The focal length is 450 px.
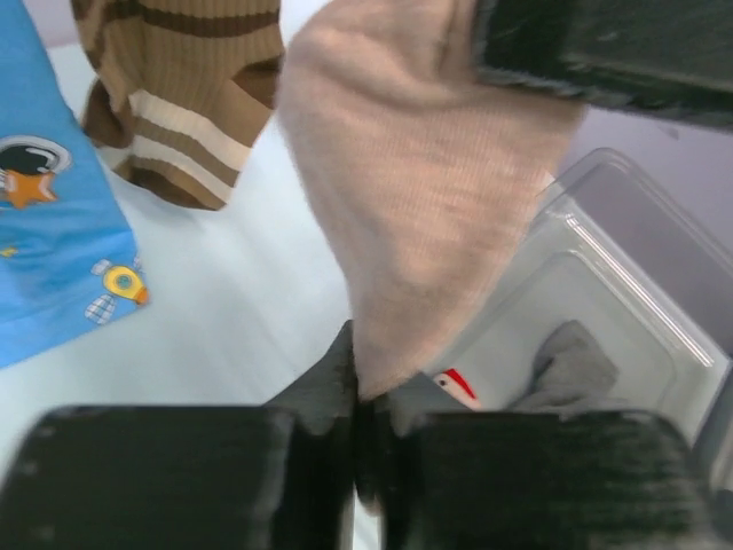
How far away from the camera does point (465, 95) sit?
0.073m

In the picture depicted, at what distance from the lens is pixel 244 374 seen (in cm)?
35.1

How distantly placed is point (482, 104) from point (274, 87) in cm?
25.0

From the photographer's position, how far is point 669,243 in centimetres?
49.0

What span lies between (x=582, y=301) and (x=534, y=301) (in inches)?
2.51

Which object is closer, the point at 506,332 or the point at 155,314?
the point at 155,314

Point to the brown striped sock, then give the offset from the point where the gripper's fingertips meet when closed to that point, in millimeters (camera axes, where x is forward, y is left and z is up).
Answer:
(183, 103), offset (128, 115, 127)

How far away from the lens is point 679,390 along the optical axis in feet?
1.566

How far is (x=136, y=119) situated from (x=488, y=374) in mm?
349

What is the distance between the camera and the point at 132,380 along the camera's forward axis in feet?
1.067

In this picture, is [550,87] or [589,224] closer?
[550,87]

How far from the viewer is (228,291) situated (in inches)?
14.84

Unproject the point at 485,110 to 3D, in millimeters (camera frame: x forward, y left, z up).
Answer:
(72, -19, 27)

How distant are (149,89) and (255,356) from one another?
0.668 ft

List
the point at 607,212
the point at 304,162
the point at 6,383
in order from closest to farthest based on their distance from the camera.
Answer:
1. the point at 304,162
2. the point at 6,383
3. the point at 607,212

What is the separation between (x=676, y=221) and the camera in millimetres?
470

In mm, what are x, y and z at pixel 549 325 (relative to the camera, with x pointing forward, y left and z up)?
(463, -186, -49)

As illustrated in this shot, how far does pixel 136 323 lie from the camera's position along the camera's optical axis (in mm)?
343

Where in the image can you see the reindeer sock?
(424, 195)

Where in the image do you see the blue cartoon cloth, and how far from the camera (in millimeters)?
(46, 229), 291 millimeters
